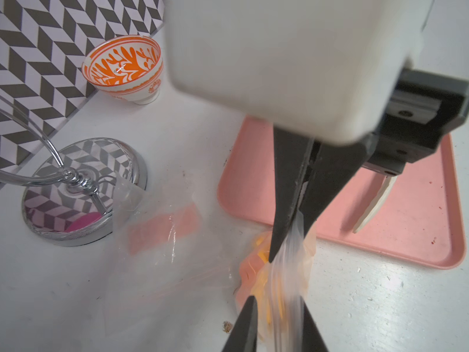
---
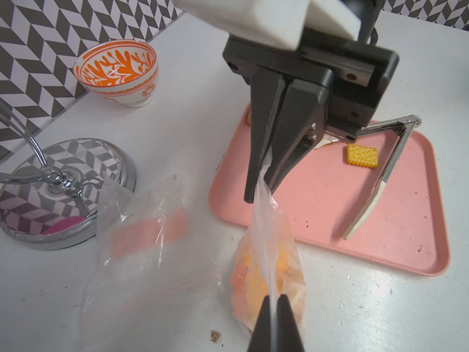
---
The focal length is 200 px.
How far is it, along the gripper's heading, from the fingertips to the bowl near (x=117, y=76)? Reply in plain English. 32.6 centimetres or so.
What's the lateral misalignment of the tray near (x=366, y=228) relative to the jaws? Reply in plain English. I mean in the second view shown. Roughly 13.1 centimetres to the right.
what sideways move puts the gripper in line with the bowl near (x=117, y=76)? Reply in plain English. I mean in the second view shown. Around 25.6 centimetres to the left.
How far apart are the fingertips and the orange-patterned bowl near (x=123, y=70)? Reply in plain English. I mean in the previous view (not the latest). 42.9 centimetres, roughly.
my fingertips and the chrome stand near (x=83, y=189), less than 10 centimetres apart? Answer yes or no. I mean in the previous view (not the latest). No
